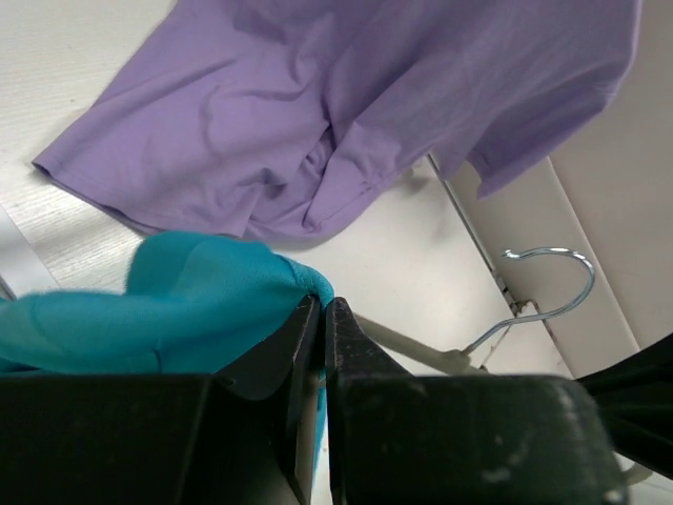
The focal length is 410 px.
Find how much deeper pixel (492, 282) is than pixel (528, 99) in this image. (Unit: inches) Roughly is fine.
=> 9 in
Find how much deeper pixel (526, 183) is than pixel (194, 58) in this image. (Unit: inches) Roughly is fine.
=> 7 in
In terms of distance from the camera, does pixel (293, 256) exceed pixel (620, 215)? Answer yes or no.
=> No
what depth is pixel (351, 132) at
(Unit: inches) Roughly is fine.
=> 21 in
